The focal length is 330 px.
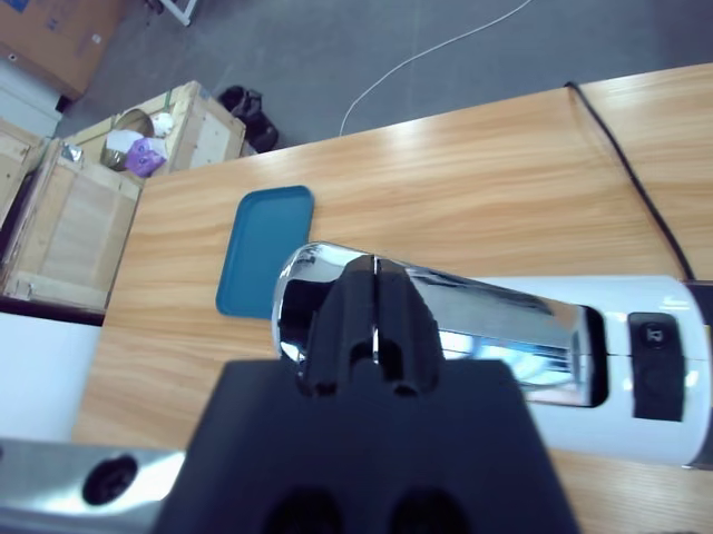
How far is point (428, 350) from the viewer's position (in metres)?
0.076

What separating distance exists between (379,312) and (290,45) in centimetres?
254.3

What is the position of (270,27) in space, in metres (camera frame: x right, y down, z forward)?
(-0.649, -1.744, 2.233)

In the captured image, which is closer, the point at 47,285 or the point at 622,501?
the point at 622,501

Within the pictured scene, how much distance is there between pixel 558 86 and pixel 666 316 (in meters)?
1.468

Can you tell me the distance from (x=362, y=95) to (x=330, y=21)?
2.332 feet

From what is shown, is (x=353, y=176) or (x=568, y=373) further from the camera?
(x=353, y=176)

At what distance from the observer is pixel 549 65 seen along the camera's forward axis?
1.295 m

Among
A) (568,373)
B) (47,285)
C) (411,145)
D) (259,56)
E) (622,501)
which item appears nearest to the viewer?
(568,373)

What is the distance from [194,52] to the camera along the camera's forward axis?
8.479ft

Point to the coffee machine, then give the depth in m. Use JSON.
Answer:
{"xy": [657, 412], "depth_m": 0.144}

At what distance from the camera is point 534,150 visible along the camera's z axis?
0.427 m

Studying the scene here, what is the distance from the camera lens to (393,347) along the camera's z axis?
7.6 cm

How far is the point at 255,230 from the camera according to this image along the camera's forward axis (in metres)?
0.599

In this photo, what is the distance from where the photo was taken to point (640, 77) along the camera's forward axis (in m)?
0.395

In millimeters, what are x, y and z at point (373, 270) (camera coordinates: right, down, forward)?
(3, -4, 103)

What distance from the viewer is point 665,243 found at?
340 mm

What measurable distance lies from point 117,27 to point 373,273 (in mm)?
5122
